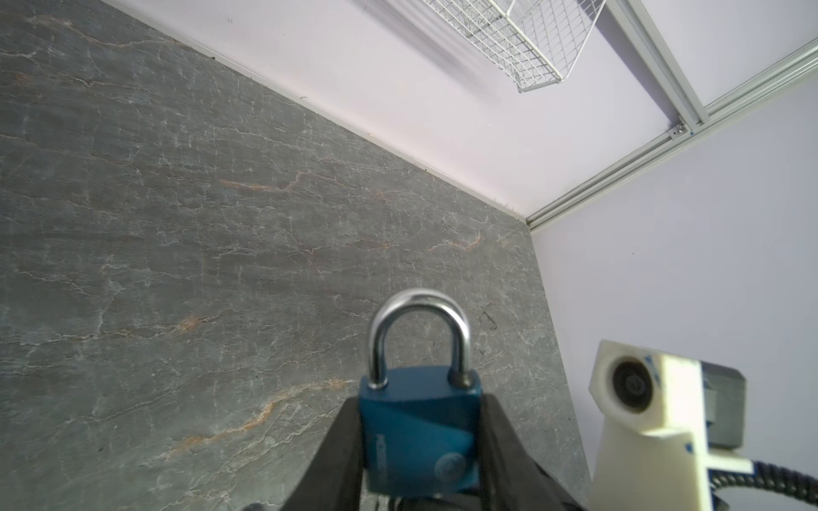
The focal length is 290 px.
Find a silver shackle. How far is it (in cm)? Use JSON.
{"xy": [413, 299], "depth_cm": 8.6}
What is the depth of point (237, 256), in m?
0.338
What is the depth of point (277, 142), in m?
0.432
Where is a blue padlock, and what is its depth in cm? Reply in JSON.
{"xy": [419, 409], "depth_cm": 8.3}
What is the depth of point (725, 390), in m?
0.114
